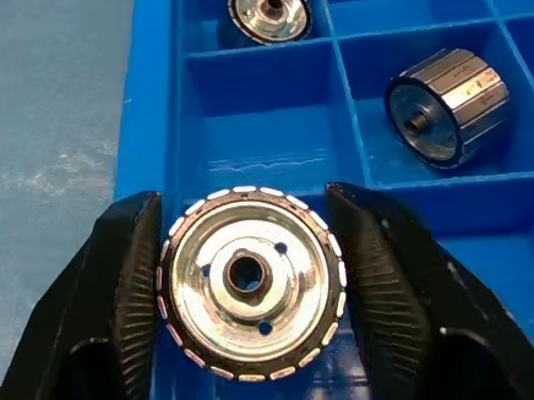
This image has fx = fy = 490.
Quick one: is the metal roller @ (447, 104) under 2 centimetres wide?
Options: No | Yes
No
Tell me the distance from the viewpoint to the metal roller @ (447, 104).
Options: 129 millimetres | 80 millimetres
129 millimetres
